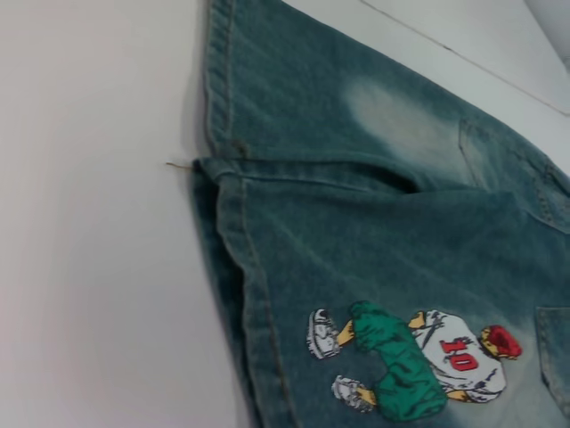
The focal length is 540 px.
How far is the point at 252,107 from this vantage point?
1.052ft

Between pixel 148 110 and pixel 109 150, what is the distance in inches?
1.50

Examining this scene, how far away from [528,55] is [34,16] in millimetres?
781

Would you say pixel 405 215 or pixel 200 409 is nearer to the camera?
pixel 200 409

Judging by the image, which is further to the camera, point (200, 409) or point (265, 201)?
point (265, 201)

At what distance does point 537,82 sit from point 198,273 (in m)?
0.72

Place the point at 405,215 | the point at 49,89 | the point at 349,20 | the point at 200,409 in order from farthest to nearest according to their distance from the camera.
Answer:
the point at 349,20, the point at 405,215, the point at 49,89, the point at 200,409

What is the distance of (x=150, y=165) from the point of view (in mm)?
252

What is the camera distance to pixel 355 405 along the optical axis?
0.24 meters

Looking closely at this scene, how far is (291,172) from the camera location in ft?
0.95

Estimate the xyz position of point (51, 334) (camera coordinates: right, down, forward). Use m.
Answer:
(-0.077, 0.040, 0.185)

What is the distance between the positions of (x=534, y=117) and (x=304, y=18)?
1.313 ft

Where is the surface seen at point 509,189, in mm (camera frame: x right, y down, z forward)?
(207, -25, 490)

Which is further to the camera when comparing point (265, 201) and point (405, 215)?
point (405, 215)

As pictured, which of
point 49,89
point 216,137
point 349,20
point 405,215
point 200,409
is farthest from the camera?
point 349,20

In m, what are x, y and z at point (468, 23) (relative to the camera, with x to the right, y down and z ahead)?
(0.253, -0.258, 0.730)

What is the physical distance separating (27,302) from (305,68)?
264mm

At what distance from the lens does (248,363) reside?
0.731ft

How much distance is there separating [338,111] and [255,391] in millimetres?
226

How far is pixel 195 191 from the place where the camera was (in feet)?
0.85

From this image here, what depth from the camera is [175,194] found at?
251 mm

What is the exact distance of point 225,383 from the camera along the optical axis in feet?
0.71

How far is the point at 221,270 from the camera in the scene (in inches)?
9.50
